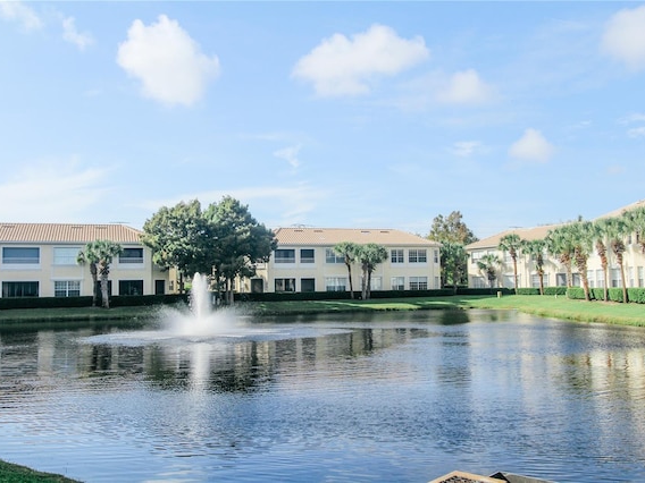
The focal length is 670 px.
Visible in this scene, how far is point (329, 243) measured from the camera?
7344 cm

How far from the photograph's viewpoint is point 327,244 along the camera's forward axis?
73.3 meters

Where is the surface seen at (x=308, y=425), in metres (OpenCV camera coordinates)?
(-0.30, 3.90, 14.18)

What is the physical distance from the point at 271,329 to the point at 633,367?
2267cm

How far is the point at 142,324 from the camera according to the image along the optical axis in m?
46.9

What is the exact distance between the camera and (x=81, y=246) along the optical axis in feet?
210

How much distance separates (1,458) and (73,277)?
54424 millimetres

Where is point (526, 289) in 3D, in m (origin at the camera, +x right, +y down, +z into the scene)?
(22.44, 5.32, 73.34)

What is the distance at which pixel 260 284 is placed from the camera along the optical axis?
73.8m

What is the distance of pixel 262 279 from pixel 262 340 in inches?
1605

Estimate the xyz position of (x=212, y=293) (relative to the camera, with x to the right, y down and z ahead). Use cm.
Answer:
(-1098, 518, 6734)

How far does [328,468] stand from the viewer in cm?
1117

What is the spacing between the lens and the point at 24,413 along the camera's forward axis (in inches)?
638

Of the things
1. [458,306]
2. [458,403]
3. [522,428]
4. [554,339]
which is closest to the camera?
[522,428]

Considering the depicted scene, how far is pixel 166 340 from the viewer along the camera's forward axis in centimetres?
3381

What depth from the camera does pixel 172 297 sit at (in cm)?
6371

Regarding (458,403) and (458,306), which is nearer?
(458,403)

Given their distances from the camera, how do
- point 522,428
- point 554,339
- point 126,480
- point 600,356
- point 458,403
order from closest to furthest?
1. point 126,480
2. point 522,428
3. point 458,403
4. point 600,356
5. point 554,339

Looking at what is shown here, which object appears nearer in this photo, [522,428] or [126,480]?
[126,480]

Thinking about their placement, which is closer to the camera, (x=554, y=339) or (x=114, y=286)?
(x=554, y=339)

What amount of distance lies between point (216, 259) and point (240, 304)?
18.2ft

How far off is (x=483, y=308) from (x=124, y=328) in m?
33.0

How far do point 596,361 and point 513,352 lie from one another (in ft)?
12.0
